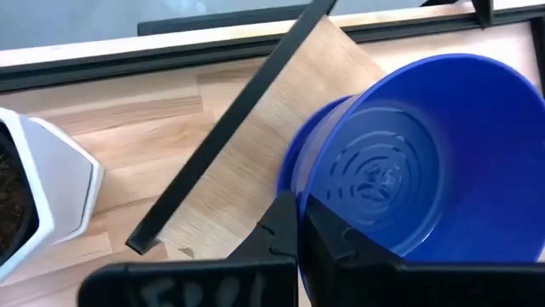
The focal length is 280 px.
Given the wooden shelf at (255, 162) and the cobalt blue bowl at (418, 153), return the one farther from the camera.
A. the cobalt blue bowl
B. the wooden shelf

B. the wooden shelf

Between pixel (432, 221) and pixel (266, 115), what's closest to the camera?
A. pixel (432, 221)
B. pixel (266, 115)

A. pixel (432, 221)

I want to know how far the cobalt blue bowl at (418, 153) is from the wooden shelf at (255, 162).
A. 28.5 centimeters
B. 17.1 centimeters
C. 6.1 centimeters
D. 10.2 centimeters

D. 10.2 centimeters

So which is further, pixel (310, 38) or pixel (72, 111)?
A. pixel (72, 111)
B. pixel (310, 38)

A. pixel (72, 111)

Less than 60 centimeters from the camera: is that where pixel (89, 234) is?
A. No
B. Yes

B. Yes

